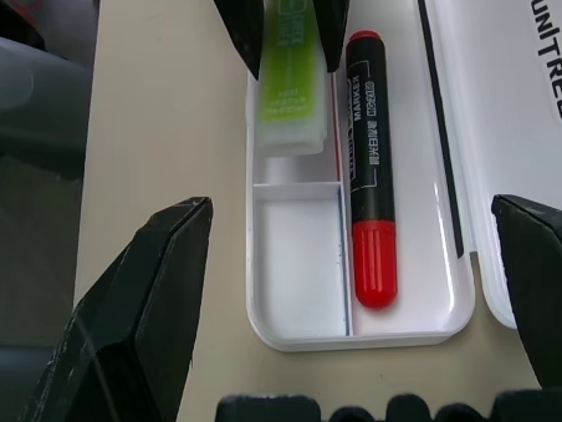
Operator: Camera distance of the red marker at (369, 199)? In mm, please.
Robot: Approximately 195 mm.
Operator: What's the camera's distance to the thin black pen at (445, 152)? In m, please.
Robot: Approximately 0.211 m.
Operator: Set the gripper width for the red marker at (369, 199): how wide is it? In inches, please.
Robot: Something like 0.6 in.
